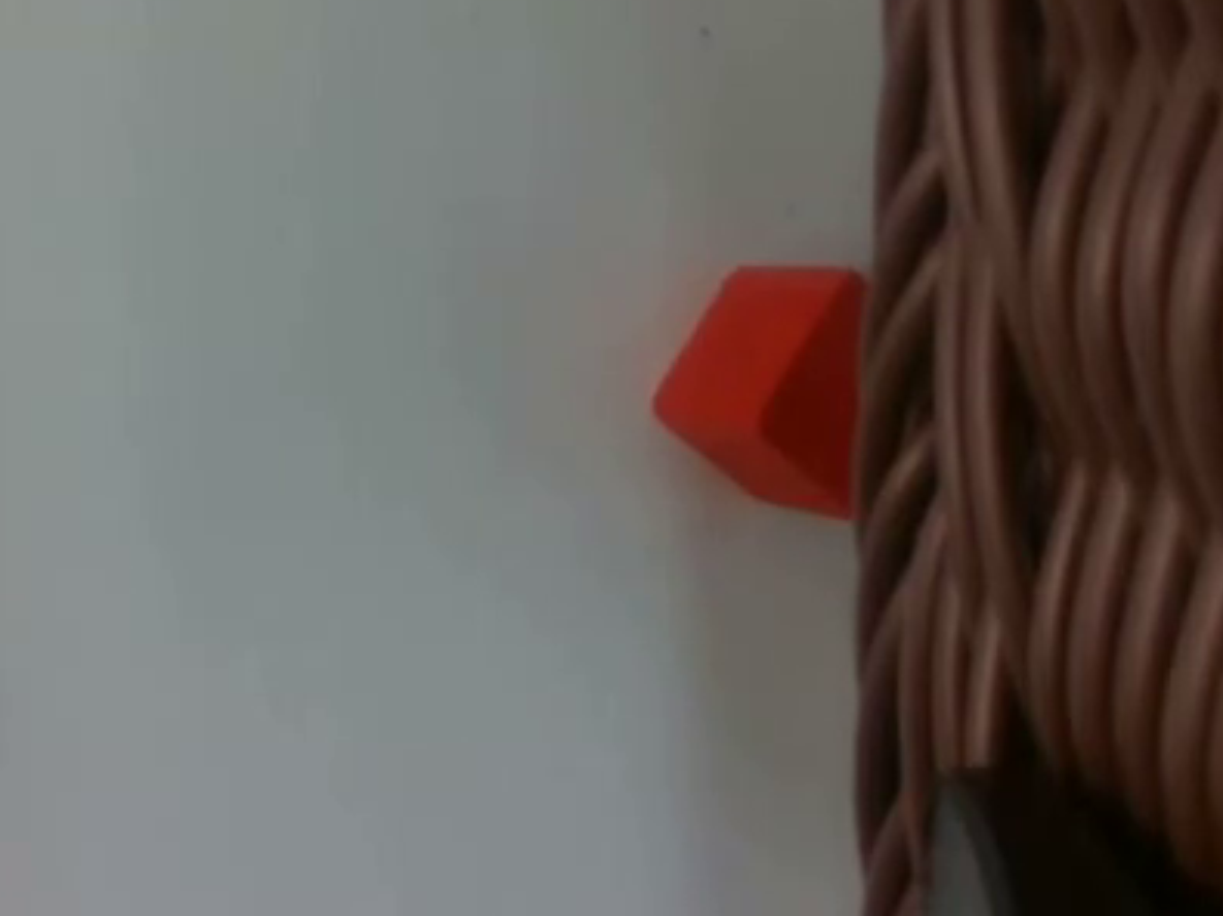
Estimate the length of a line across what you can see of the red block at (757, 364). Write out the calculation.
Actual size ≈ 3.8 cm
Edge pixels: (751, 496), (762, 267)
Apparent size = √((762 - 751)² + (496 - 267)²) = 229 px
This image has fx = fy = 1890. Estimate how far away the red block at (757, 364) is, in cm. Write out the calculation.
Depth = focal length · actual size / apparent size = 1890 · 3.8 / 229 = 31.4 cm
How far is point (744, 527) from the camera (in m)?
0.326
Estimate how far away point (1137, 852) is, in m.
0.126
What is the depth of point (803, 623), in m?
0.331
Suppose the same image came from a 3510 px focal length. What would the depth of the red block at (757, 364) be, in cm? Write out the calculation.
Depth = focal length · actual size / apparent size = 3510 · 3.8 / 229 = 58.2 cm
